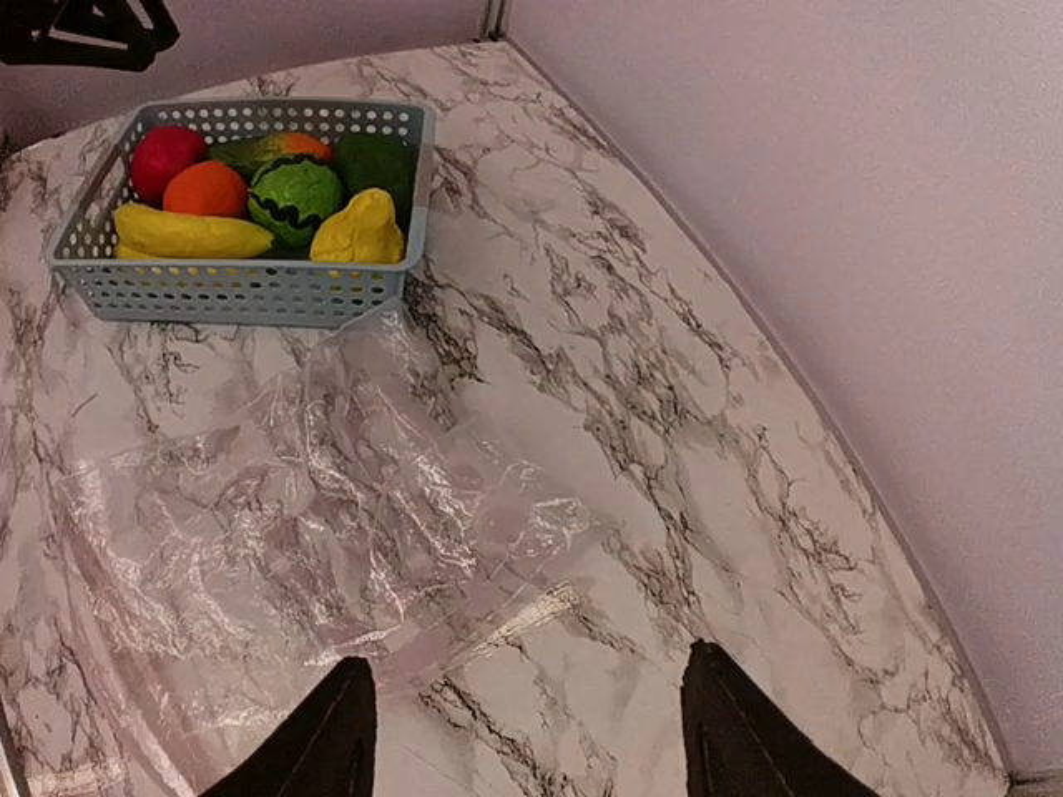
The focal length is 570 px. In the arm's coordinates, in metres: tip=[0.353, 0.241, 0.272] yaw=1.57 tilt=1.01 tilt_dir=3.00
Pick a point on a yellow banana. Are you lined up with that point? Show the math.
Yellow banana: pixel (160, 233)
Spot straight below the gripper: (429, 696)
Offset right in the image ~ -0.234 m
Offset up in the image ~ 0.294 m
Image right, in the arm's axes = (cos(yaw), sin(yaw)) = (cos(1.57), sin(1.57)) = (0.001, 1.000)
Image up, in the arm's axes = (-sin(yaw), cos(yaw)) = (-1.000, 0.001)
Move = offset right * image right + offset up * image up = -0.234 * (0.001, 1.000) + 0.294 * (-1.000, 0.001) = (-0.294, -0.234) m
Goal = tip + move = (0.353, 0.241) + (-0.294, -0.234) = (0.059, 0.007) m
Length of the move = sqrt((-0.294)**2 + (-0.234)**2) = 0.376 m
Lined up (within 0.02 m)? 0.376 >= 0.02, so no
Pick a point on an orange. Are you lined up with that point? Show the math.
Orange: pixel (208, 190)
Spot straight below the gripper: (429, 696)
Offset right in the image ~ -0.208 m
Offset up in the image ~ 0.342 m
Image right, in the arm's axes = (cos(yaw), sin(yaw)) = (cos(1.57), sin(1.57)) = (0.001, 1.000)
Image up, in the arm's axes = (-sin(yaw), cos(yaw)) = (-1.000, 0.001)
Move = offset right * image right + offset up * image up = -0.208 * (0.001, 1.000) + 0.342 * (-1.000, 0.001) = (-0.342, -0.208) m
Goal = tip + move = (0.353, 0.241) + (-0.342, -0.208) = (0.011, 0.033) m
Length of the move = sqrt((-0.342)**2 + (-0.208)**2) = 0.400 m
Lined up (within 0.02 m)? 0.400 >= 0.02, so no
